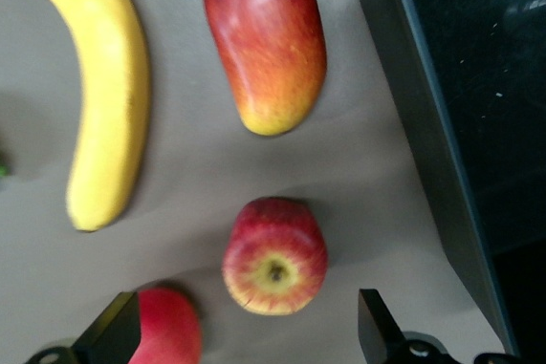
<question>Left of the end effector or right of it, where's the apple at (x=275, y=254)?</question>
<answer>Right, no doubt.</answer>
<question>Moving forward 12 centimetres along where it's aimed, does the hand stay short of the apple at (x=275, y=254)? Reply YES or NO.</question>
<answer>NO</answer>
